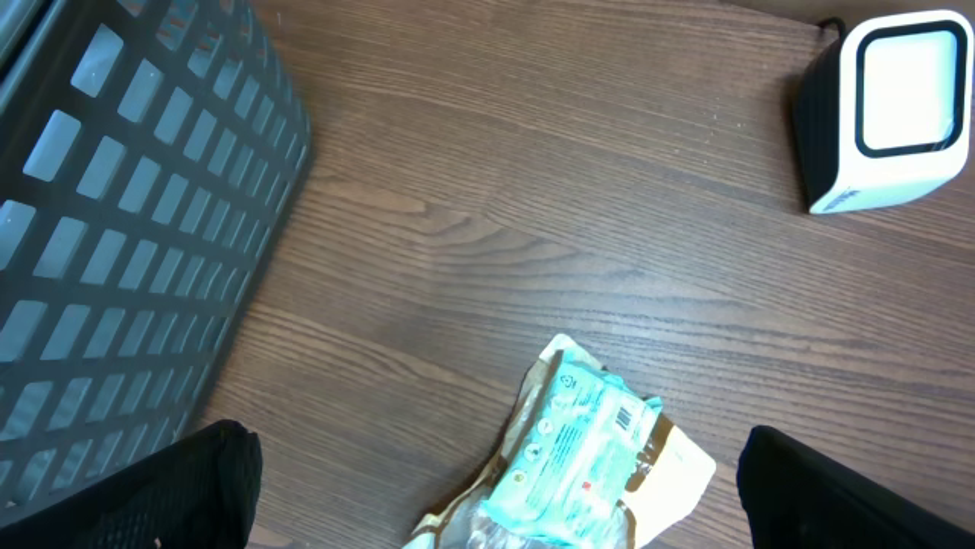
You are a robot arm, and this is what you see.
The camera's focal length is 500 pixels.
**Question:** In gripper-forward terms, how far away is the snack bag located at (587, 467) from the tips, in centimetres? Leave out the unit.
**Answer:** 17.3

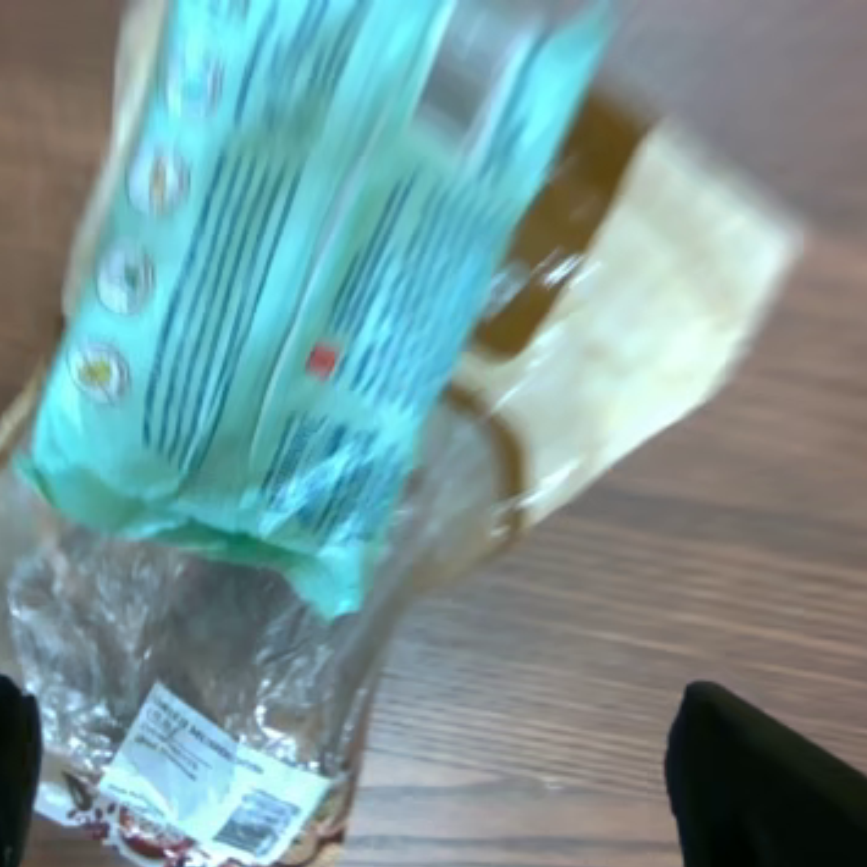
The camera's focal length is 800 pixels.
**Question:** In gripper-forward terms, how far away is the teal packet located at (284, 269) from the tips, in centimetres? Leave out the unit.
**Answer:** 7.1

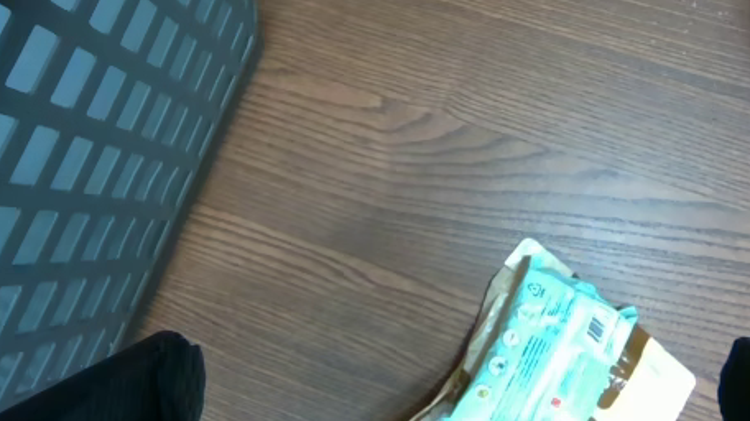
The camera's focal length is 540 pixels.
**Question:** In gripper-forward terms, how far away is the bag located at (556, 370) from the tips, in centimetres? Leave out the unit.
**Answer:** 17.8

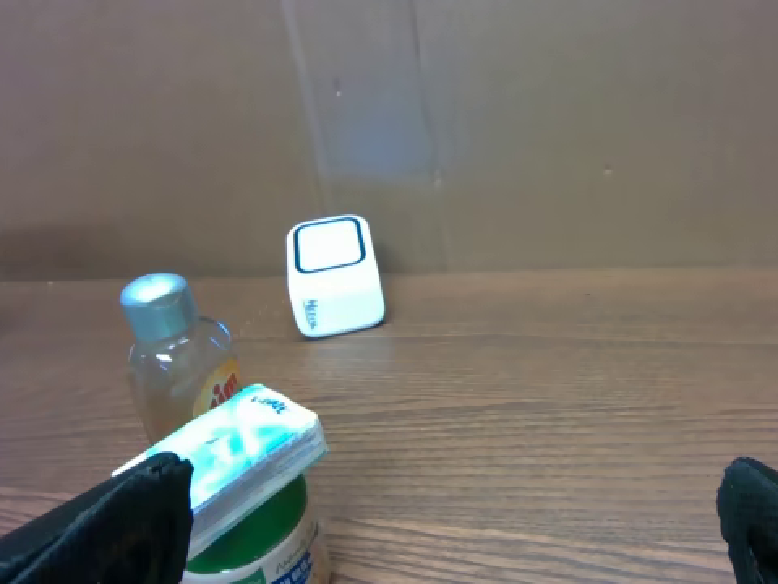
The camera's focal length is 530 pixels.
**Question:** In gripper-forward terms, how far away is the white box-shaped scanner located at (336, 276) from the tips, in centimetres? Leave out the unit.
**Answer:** 40.7

